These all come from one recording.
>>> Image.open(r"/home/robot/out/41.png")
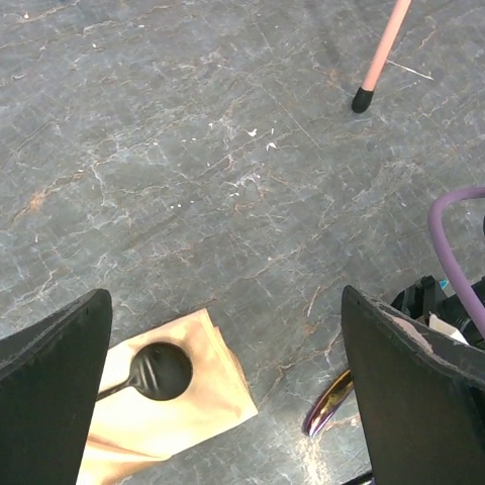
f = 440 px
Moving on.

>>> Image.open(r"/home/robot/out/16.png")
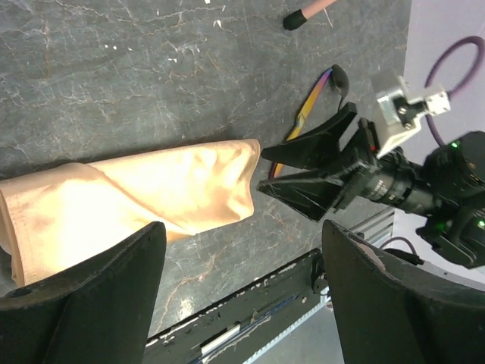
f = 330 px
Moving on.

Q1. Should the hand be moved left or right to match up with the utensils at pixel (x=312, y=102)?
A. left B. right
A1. B. right

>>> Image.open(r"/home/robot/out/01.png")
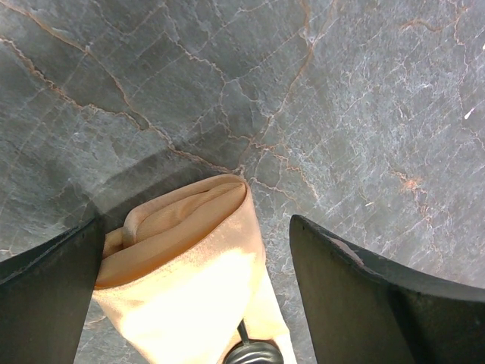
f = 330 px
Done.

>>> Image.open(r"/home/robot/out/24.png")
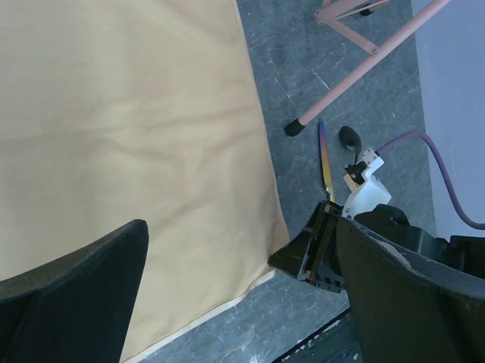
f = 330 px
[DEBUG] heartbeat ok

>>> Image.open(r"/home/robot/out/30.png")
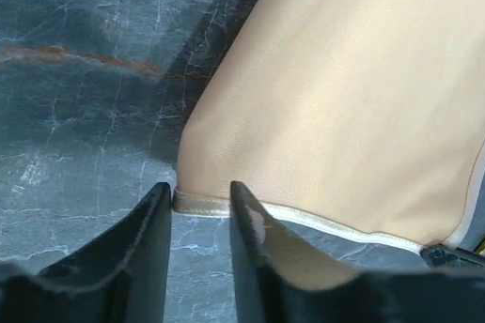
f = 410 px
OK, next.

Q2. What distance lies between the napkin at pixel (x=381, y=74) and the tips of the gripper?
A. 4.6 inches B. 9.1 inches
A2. A. 4.6 inches

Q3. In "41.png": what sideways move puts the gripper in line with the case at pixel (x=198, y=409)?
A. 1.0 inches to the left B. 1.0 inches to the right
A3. A. 1.0 inches to the left

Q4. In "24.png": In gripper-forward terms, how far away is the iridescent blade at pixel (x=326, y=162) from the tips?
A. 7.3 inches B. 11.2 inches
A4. B. 11.2 inches

